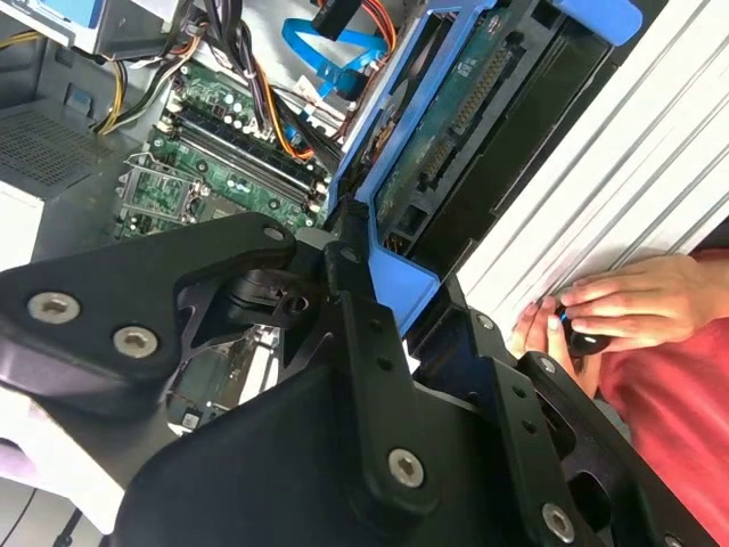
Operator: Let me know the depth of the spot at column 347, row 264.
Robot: 111 mm
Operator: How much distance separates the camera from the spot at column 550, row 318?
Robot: 475 mm
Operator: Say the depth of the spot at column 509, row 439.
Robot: 78 mm
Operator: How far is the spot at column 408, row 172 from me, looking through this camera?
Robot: 136 mm
